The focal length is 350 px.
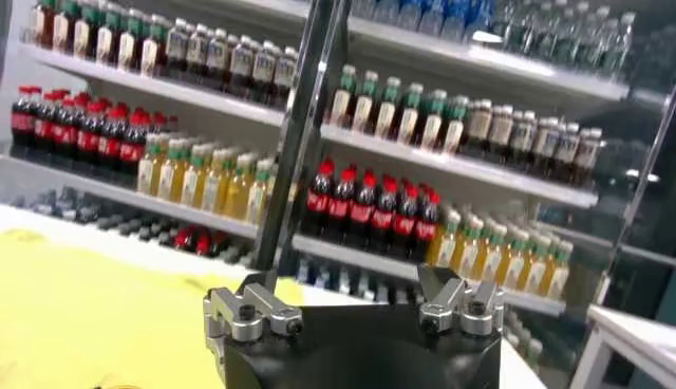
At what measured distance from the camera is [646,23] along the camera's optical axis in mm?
1010

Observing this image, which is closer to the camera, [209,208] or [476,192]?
[209,208]

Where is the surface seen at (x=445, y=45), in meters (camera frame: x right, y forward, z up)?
(0.265, 0.895, 0.391)

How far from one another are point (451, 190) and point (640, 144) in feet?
1.779

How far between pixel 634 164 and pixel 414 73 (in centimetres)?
68.7

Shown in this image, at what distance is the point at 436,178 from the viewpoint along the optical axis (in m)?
1.071

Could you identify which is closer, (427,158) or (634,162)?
(427,158)

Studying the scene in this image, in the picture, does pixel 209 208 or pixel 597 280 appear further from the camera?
pixel 597 280

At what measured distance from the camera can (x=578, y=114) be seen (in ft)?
3.438

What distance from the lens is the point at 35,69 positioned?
1.184 meters

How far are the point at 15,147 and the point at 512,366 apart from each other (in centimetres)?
116.6

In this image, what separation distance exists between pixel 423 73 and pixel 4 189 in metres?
1.146

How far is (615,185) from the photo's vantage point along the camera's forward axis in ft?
3.462

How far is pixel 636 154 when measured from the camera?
1001 millimetres

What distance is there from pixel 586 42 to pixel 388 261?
0.758 m

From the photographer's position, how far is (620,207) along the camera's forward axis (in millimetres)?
1018

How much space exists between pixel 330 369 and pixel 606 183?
1275 mm

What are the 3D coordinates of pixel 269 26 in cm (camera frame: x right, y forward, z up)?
(-21.5, 103.9, 51.1)

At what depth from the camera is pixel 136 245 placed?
0.491 meters

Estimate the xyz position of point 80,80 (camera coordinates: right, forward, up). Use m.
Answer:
(-0.869, 1.155, 0.391)

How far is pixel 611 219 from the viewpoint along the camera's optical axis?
41.00 inches
